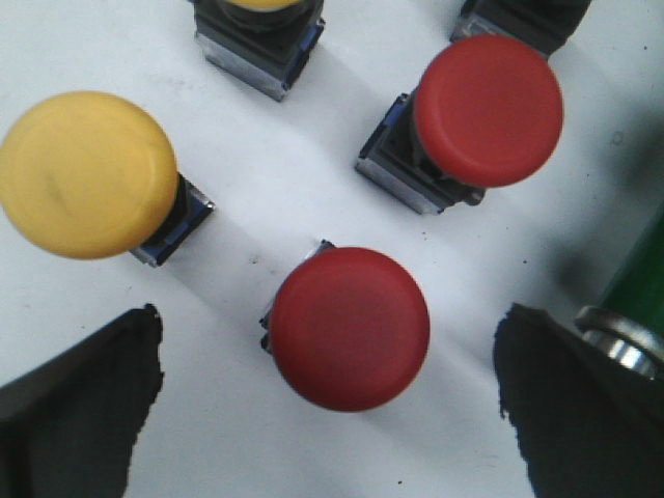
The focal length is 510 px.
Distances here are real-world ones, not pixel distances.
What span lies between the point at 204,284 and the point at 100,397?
9.4cm

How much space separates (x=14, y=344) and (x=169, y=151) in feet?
0.359

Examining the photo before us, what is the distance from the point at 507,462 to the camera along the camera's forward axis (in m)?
0.197

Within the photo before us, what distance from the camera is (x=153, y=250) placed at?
0.163 meters

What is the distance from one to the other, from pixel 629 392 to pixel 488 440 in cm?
12.8

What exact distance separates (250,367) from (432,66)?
122 millimetres

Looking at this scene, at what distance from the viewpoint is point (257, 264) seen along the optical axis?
189 millimetres

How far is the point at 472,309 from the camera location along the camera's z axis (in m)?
0.199

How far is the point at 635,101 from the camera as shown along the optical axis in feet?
0.702

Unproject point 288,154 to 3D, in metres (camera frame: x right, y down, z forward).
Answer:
(-0.017, -0.027, 0.193)

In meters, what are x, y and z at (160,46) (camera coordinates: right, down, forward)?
(-0.064, -0.066, 0.189)

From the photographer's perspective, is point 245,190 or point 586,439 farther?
point 245,190

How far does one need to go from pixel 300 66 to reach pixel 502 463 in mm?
167

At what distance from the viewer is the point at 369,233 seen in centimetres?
19.5

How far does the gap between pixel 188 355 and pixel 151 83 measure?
10.0 cm

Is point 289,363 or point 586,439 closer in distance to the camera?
point 586,439

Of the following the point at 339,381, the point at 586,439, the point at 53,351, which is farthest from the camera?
the point at 53,351

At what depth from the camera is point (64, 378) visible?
8.2 centimetres

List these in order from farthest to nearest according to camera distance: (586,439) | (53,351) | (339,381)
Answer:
1. (53,351)
2. (339,381)
3. (586,439)

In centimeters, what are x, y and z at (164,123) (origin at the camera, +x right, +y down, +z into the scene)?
(-6.2, -3.7, 18.7)

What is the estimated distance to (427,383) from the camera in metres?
0.195

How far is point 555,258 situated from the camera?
205mm

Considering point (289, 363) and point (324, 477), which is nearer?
point (289, 363)
